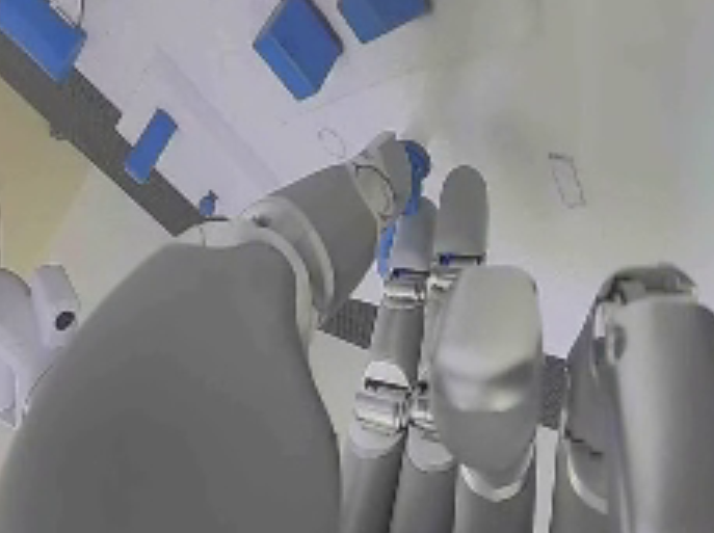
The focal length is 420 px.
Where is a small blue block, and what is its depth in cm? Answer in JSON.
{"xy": [297, 42], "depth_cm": 11.5}
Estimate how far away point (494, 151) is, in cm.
13.2
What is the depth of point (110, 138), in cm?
44.8
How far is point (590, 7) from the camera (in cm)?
7.6
